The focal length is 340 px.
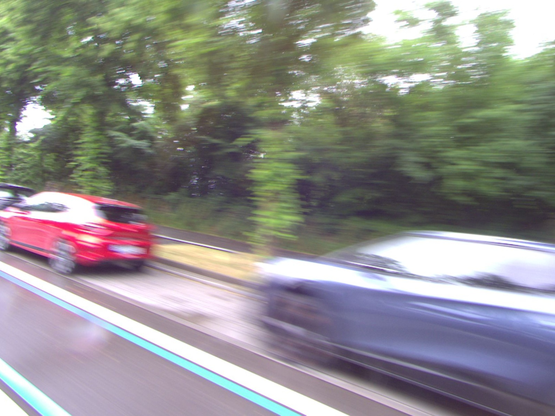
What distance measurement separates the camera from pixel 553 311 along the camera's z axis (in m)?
2.46

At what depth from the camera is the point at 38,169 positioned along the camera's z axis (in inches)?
1074

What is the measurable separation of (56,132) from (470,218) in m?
25.2

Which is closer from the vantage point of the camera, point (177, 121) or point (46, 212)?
point (46, 212)

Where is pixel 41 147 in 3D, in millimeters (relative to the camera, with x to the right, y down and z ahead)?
(-16437, -4054, 24535)

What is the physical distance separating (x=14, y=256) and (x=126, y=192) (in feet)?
45.1

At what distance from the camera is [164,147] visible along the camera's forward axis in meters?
18.3

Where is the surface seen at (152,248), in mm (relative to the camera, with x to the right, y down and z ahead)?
(-2538, 800, 7048)

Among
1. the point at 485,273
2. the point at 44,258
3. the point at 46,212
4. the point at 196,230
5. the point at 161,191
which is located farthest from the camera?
the point at 161,191

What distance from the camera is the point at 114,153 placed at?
20.7 metres

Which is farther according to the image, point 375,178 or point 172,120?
point 172,120

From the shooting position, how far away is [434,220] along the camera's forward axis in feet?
39.5

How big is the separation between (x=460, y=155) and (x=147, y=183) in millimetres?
17949

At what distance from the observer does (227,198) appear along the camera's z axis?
17.3m

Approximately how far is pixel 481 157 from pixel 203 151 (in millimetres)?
11935

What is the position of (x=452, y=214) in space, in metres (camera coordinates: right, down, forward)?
(6.59, 0.24, 12.65)

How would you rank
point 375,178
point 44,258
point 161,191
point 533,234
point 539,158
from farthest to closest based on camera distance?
point 161,191 → point 375,178 → point 533,234 → point 539,158 → point 44,258

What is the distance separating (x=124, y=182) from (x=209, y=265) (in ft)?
53.4

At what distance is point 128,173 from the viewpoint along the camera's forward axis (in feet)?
71.0

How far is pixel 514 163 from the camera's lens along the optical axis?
10939 millimetres

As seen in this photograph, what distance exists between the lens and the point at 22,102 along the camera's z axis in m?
17.0

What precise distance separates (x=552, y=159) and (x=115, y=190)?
68.1ft

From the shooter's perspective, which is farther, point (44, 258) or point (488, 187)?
point (488, 187)
